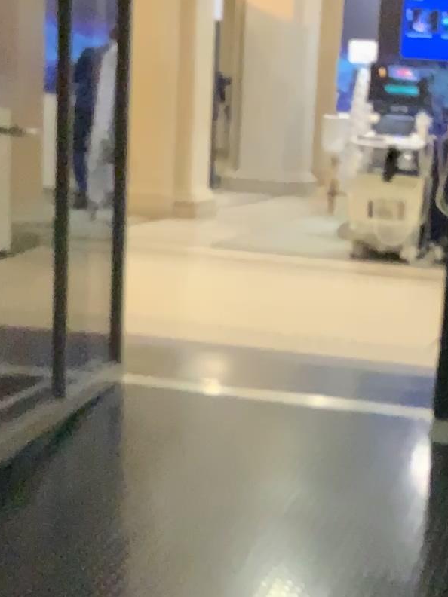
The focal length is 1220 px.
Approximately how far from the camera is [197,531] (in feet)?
11.7

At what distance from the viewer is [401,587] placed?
10.6 ft

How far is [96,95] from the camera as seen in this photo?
16.1 feet

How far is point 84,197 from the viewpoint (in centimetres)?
490

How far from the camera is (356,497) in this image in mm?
3849

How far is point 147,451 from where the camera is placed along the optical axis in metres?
4.22

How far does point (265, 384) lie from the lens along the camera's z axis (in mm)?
4984
